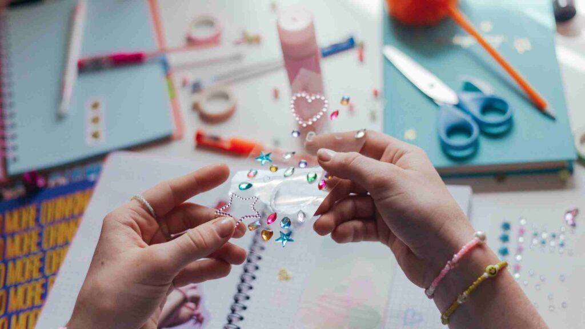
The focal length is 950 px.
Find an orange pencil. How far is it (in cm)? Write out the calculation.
Pixel: (502, 62)
Edge pixels: (449, 5), (555, 118)
Apparent size = sqrt((555 - 449)^2 + (118 - 5)^2) = 155 px
Physical size: about 13.4 cm
Depth = focal length * physical size / apparent size = 950 * 13.4 / 155 = 82.1 cm
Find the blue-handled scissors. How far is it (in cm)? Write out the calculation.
Pixel: (455, 107)
Edge pixels: (383, 50), (500, 133)
Apparent size = sqrt((500 - 383)^2 + (133 - 50)^2) = 143 px
Physical size: about 12.2 cm
Depth = focal length * physical size / apparent size = 950 * 12.2 / 143 = 81.0 cm
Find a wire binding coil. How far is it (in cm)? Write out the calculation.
Pixel: (245, 284)
Edge pixels: (232, 328), (259, 230)
Apparent size = sqrt((259 - 232)^2 + (328 - 230)^2) = 102 px
Physical size: about 8.2 cm
Depth = focal length * physical size / apparent size = 950 * 8.2 / 102 = 76.4 cm
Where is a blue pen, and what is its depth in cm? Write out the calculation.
Pixel: (264, 67)
Edge pixels: (191, 88), (355, 42)
Apparent size = sqrt((355 - 191)^2 + (88 - 42)^2) = 170 px
Physical size: about 16.0 cm
Depth = focal length * physical size / apparent size = 950 * 16.0 / 170 = 89.4 cm
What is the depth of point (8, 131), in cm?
88.3
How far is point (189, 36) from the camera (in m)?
0.923
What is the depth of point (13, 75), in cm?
92.9
